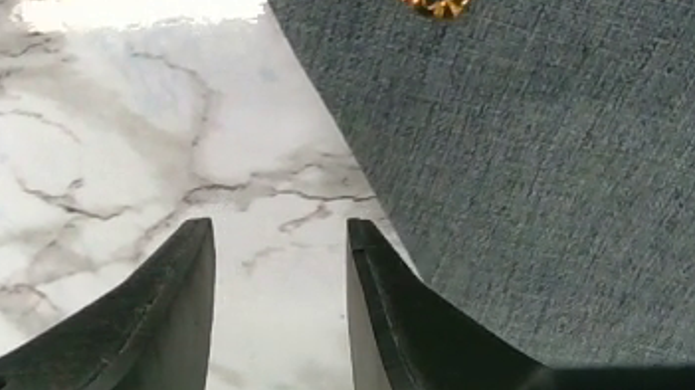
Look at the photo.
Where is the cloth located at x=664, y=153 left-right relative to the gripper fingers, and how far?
Should be 8.6 cm to the right.
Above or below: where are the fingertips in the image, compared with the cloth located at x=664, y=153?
In the image, the fingertips are below the cloth located at x=664, y=153.
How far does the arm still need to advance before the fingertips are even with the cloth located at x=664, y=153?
About 2.8 cm.
